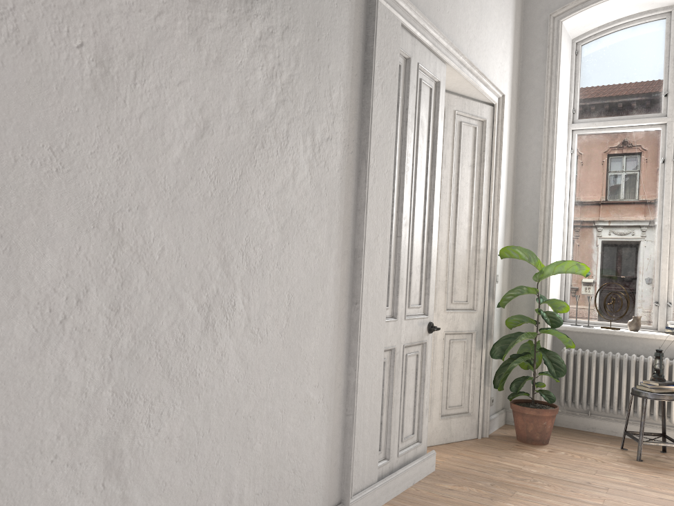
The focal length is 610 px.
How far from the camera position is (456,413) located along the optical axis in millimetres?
4995

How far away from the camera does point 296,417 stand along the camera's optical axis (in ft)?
9.20

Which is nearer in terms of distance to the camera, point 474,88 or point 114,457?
point 114,457

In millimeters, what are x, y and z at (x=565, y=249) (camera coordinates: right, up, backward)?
(2231, 37, -5967)

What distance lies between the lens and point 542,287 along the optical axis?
221 inches

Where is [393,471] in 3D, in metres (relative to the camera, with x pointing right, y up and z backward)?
(0.35, -1.34, -3.75)

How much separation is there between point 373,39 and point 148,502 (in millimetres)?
2424

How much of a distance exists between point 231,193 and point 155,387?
2.55ft

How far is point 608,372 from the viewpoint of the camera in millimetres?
5361

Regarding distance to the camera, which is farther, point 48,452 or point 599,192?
point 599,192

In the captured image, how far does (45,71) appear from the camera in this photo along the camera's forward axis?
5.58ft

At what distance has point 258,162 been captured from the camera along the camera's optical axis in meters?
2.51

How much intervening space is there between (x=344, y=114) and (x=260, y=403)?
1.47 m

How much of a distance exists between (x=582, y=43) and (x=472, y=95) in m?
1.82

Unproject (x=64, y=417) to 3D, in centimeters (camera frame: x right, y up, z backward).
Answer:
(-79, -48, -178)

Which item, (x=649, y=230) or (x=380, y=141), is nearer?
(x=380, y=141)

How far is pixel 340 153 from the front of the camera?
3.06 m

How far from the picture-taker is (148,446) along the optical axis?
206 centimetres

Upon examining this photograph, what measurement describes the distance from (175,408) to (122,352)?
0.33 m

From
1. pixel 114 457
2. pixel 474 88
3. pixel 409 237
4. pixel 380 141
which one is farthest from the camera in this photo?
pixel 474 88

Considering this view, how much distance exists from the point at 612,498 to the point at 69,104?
3.81 metres

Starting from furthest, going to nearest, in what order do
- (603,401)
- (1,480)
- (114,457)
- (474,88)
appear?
(603,401)
(474,88)
(114,457)
(1,480)

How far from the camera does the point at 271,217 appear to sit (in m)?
2.59
